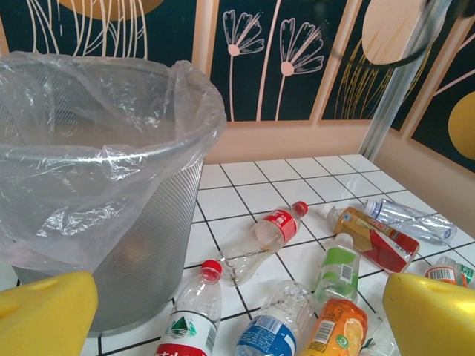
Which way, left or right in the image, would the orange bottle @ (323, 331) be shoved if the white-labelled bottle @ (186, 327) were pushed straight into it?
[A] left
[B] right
[B]
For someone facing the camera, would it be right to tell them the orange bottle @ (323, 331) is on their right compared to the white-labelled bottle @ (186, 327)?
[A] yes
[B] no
[B]
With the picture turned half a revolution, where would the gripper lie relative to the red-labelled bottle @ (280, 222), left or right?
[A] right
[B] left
[A]
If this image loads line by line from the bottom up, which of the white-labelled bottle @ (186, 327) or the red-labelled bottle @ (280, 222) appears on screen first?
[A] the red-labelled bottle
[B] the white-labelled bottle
[B]
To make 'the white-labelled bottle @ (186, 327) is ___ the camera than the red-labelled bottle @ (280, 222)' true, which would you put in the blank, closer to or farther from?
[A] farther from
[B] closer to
[B]
